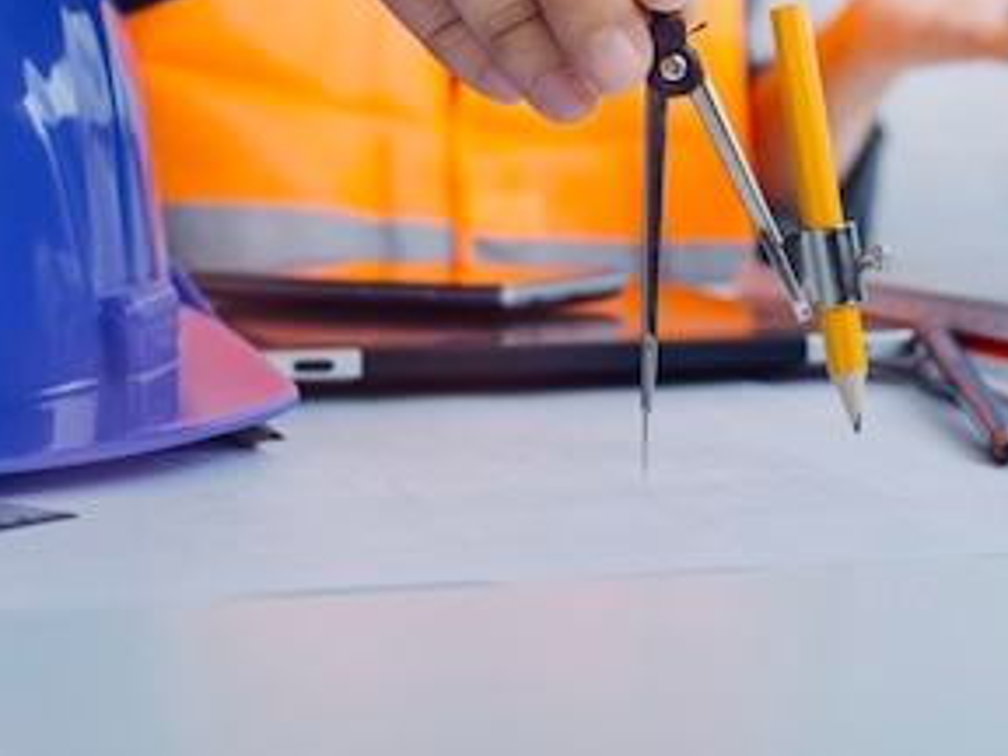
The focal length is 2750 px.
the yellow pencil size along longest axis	4.9 inches.
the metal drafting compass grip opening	2.3 inches.
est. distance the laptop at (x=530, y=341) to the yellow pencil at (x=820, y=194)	11.4 inches.
